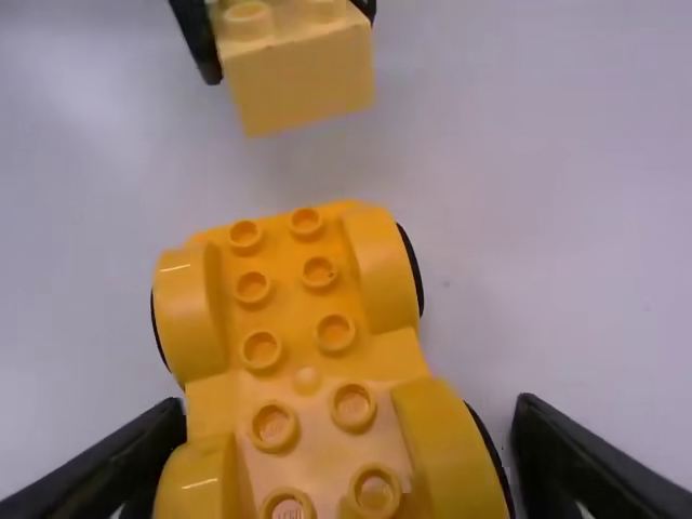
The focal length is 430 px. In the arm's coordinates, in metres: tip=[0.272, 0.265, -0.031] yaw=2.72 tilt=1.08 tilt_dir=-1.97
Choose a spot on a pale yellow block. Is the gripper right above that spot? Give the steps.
Pale yellow block: at (302, 81)
Going straight down, the gripper lands at: (350, 420)
Error right in the picture ≈ -0.010 m
Error up in the picture ≈ 0.060 m
Picture right, in the arm's axes = (cos(yaw), sin(yaw)) = (cos(2.72), sin(2.72)) = (-0.912, 0.409)
Picture up, in the arm's axes = (-sin(yaw), cos(yaw)) = (-0.409, -0.912)
Move = error right × picture right + error up × picture up = -0.010 × (-0.912, 0.409) + 0.060 × (-0.409, -0.912) = (-0.015, -0.059) m
Goal = tip + move = (0.272, 0.265) + (-0.015, -0.059) = (0.257, 0.206) m
Length of the move = √((-0.015)² + (-0.059)²) = 0.061 m
Lined up (within 0.02 m)? 0.061 ≥ 0.02, so no
